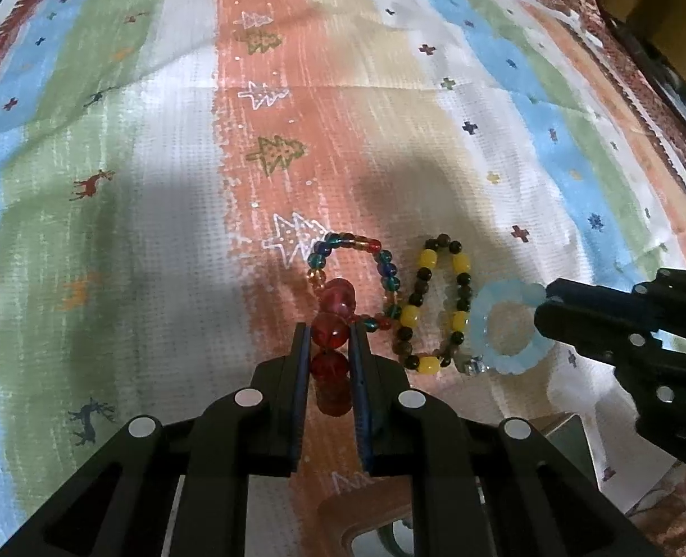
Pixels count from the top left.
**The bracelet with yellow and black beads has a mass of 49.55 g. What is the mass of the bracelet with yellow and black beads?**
49.55 g

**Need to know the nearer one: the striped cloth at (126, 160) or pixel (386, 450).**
Pixel (386, 450)

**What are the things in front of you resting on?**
A striped, patterned cloth

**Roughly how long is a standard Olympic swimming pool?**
About 50 metres

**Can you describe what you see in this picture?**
Black gripper jaws are closed around a string of large red beads, with other beaded bracelets lying nearby on a colourful striped cloth printed with trees and deer.

